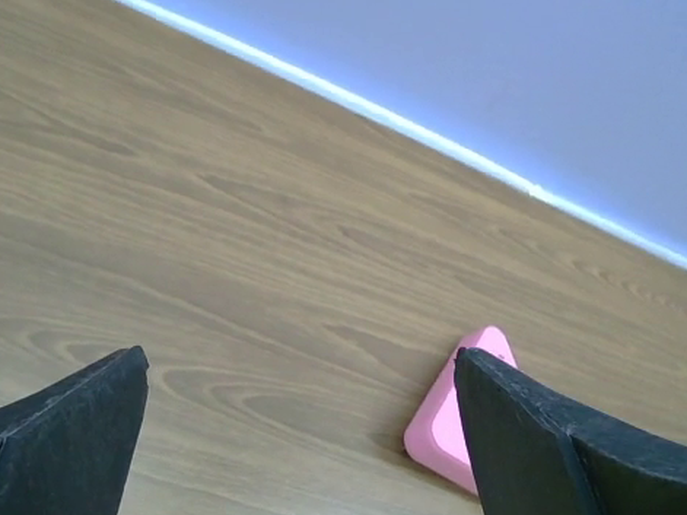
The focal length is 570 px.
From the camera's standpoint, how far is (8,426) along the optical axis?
90mm

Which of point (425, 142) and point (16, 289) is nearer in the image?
point (16, 289)

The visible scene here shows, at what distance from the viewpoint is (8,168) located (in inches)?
15.68

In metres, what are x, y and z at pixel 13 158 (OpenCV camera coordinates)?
(-0.237, -0.071, 0.404)

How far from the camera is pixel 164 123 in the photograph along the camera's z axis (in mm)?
473

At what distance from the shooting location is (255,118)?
51.7 cm

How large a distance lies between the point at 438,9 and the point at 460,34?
0.031 metres

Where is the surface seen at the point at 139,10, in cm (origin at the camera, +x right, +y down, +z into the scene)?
(-18.5, -22.3, 52.3)

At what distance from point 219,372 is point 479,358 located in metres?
0.284

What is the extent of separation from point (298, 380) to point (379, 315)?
9.4cm

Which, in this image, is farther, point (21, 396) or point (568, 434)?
point (21, 396)

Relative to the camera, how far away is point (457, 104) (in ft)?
1.885

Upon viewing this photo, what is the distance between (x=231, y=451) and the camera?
36.6cm

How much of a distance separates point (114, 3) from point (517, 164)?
1.389 ft

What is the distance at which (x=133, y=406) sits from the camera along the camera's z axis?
0.137 metres

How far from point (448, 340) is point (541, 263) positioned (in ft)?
0.517

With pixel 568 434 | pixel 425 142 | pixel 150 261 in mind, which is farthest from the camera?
pixel 425 142

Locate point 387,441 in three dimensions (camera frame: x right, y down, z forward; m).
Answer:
(0.032, 0.136, 0.415)

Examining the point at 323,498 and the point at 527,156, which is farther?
the point at 527,156

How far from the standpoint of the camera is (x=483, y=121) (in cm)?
58.5

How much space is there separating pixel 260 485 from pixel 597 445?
0.320 m

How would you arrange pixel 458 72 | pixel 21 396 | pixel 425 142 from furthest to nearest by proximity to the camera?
pixel 425 142 → pixel 458 72 → pixel 21 396

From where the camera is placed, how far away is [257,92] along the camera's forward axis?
532 mm
